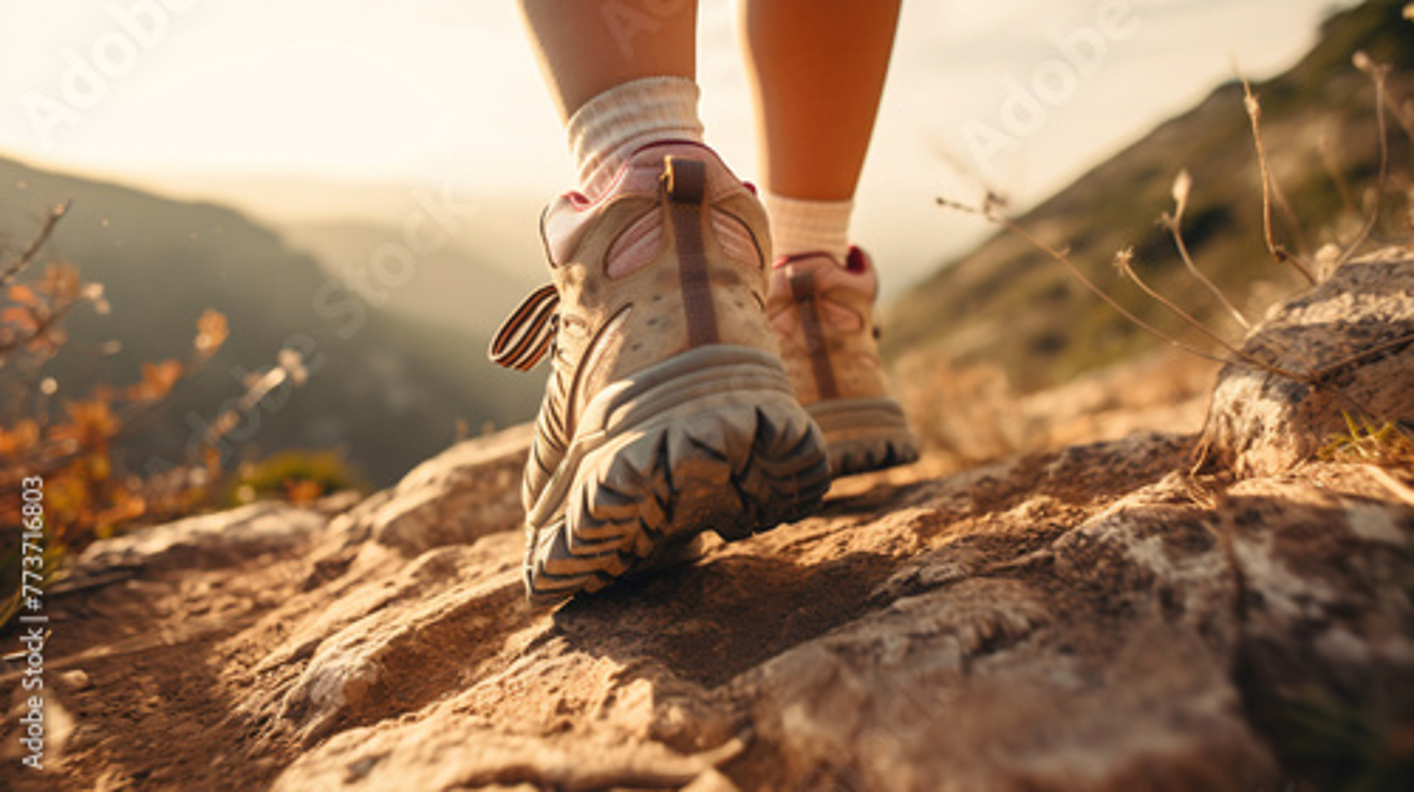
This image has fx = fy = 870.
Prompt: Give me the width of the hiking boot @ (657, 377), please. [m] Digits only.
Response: 0.119

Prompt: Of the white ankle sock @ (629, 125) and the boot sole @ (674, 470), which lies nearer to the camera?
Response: boot sole

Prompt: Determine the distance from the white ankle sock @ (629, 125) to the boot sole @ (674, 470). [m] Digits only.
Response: 0.153

